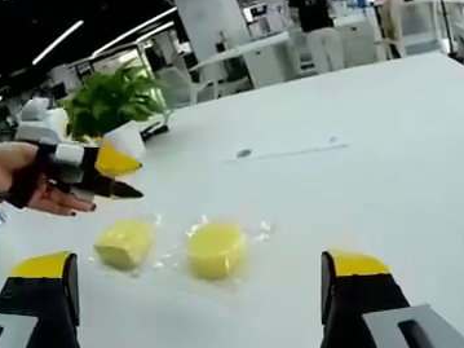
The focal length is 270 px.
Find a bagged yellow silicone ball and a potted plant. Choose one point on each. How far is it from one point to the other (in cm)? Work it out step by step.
Bagged yellow silicone ball: pixel (216, 243), depth ≈ 33.5 cm
Potted plant: pixel (107, 108), depth ≈ 79.5 cm
Difference across the image ≈ 37.5 cm
Depth difference = 79.5 − 33.5 = 46.0 cm
Total distance = √(difference across the image² + depth difference²) = √(37.5² + 46.0²) = 59.3 cm
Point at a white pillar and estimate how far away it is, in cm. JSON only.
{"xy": [211, 14], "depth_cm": 534.4}
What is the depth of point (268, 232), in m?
0.369
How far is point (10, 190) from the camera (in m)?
0.281
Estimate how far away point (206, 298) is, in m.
0.299
